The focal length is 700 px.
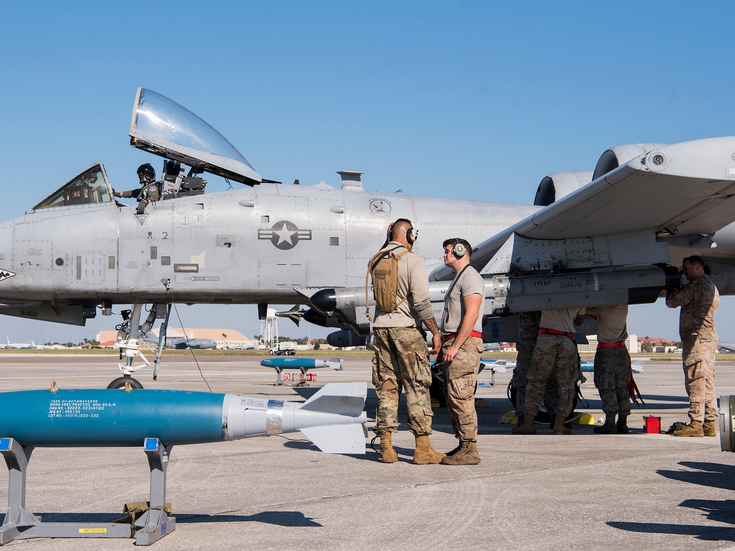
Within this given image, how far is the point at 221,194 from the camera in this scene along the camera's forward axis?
38.3 ft

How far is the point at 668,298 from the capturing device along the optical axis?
366 inches

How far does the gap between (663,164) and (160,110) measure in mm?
7886

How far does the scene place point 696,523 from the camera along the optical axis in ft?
14.8

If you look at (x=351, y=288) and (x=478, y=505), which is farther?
(x=351, y=288)

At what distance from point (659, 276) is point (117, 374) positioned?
80.5 feet

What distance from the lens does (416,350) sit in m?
6.80

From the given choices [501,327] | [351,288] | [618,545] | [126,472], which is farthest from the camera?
[501,327]

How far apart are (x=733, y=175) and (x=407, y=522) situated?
5813 mm

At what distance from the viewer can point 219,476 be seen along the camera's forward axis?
617 centimetres

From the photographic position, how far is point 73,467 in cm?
664

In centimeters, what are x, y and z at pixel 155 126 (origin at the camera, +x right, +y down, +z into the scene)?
(-346, -244, 1139)

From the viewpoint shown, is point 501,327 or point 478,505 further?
point 501,327

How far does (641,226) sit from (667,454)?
3499 mm

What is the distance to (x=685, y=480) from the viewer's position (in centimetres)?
601

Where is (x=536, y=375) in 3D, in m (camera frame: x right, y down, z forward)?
(2.20, 1.31, 9.19)

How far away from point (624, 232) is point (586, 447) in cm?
336

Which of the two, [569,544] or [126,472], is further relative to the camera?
[126,472]

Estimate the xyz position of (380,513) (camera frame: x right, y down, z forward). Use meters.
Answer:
(0.09, 1.60, 4.71)

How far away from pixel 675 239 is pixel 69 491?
8935mm

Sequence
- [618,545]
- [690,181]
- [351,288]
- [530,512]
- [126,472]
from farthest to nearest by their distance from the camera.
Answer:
[351,288], [690,181], [126,472], [530,512], [618,545]

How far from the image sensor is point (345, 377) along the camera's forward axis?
1116 inches

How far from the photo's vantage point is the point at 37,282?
11.2 meters
